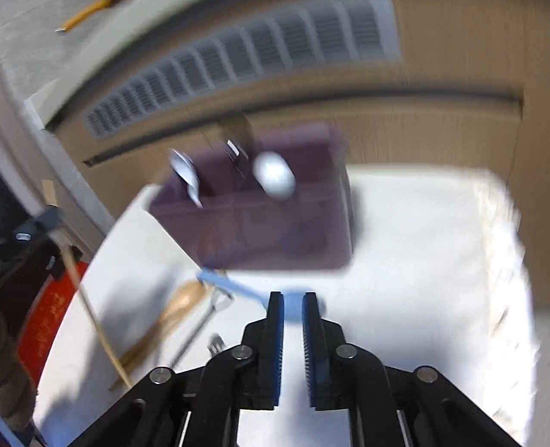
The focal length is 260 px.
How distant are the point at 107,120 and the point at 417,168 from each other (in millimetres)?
548

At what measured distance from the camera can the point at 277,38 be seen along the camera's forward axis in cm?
24.4

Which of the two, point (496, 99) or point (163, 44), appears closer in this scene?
point (496, 99)

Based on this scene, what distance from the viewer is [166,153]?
1.458ft

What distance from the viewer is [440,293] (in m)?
0.185

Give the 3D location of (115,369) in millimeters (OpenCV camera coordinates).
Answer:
(-192, 168, 236)

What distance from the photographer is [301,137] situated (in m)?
0.228

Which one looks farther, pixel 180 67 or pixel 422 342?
pixel 180 67

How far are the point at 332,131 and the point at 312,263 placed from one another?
11.9 centimetres

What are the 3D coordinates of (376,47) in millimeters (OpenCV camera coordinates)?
(103, -185, 217)

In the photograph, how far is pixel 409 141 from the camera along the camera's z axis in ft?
0.925

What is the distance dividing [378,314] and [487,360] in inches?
3.99

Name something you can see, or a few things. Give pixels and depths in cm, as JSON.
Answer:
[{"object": "metal fork", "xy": [216, 342], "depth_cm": 22.9}, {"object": "holder", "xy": [275, 233], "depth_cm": 21.5}, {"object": "cloth", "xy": [421, 284], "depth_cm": 19.9}, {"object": "light-blue spoon", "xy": [232, 284], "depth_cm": 27.2}]

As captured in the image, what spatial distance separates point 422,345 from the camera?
0.163 meters

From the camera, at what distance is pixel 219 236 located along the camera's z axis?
0.237 meters

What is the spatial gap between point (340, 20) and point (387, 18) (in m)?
0.049

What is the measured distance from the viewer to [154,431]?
0.041 meters
